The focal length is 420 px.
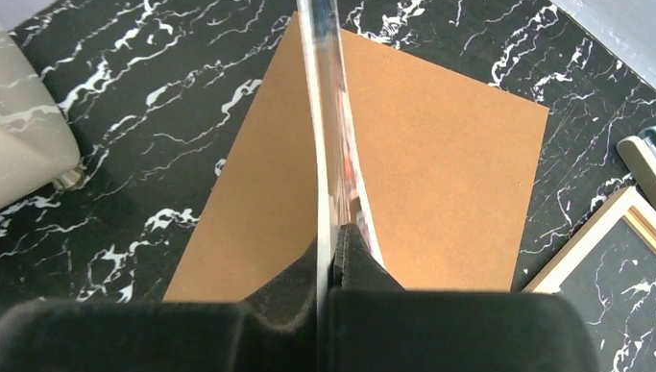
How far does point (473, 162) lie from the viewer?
16.79 inches

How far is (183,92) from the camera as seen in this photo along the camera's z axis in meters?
0.429

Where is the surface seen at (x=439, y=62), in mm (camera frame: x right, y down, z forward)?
(125, -139, 458)

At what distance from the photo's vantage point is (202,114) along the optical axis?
0.424 m

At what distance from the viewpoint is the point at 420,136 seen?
1.410ft

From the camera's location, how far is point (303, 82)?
43.6 centimetres

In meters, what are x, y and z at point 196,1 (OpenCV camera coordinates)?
(-0.141, -0.199, 0.456)

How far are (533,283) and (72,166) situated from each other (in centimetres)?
41.3

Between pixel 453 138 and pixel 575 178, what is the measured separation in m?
0.143

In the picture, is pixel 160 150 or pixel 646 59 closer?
pixel 160 150

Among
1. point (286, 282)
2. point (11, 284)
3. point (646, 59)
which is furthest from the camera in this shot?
point (646, 59)

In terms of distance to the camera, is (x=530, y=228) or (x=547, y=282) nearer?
(x=547, y=282)

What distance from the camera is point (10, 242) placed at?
38.4 cm

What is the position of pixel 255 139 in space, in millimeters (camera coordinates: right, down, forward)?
(-71, -45, 417)

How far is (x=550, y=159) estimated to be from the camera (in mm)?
437

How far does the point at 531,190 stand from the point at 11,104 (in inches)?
17.65

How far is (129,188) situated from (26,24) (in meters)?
0.206

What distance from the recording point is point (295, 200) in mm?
405

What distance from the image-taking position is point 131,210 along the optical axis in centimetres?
39.6

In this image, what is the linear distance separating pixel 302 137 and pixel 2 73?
23.5cm

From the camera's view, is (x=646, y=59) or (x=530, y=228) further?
(x=646, y=59)

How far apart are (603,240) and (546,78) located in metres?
0.192

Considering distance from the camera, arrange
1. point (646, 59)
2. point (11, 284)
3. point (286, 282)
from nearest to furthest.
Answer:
point (286, 282)
point (11, 284)
point (646, 59)
